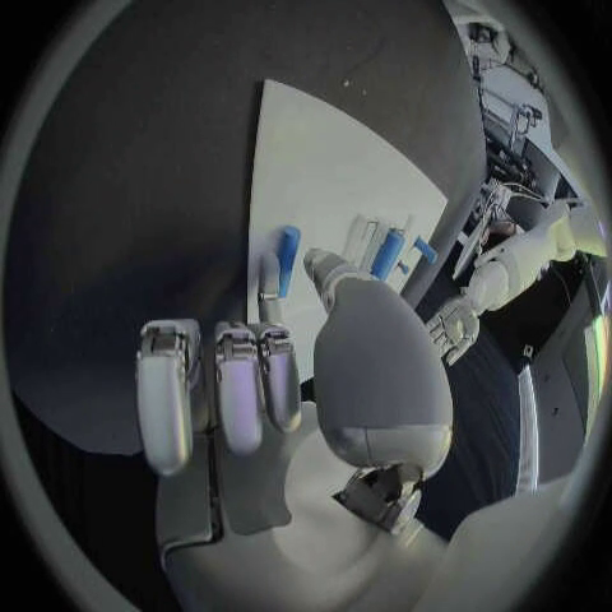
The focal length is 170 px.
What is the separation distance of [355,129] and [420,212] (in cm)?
19.4

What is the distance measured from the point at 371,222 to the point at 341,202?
0.045 meters

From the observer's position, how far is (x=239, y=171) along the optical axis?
0.294 ft

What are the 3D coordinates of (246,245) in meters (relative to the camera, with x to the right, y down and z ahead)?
(-0.042, -0.036, 0.123)

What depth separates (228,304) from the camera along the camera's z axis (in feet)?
0.475

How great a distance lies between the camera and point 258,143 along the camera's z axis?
0.274 feet

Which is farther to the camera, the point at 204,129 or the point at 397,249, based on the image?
the point at 397,249

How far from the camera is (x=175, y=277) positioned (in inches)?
4.05

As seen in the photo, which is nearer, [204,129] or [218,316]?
[204,129]

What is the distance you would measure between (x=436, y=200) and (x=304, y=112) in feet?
0.985

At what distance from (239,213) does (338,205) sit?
8.8 centimetres

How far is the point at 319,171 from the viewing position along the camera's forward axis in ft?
0.380

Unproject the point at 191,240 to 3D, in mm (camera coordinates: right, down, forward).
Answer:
(-74, -34, 97)

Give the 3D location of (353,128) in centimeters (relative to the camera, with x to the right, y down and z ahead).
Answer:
(4.0, -11.2, 10.5)

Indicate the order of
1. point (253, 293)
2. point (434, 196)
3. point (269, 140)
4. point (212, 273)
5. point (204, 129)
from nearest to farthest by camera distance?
point (204, 129)
point (269, 140)
point (212, 273)
point (253, 293)
point (434, 196)

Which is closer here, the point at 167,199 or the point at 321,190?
the point at 167,199

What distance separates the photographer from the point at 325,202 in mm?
136

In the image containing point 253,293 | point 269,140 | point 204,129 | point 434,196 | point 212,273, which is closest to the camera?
point 204,129

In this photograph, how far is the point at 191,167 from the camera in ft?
0.239

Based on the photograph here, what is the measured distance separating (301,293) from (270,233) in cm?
7.6

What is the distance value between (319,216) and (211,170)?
91 millimetres

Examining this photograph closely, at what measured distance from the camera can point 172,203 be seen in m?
0.077

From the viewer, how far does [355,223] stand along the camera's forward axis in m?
0.168
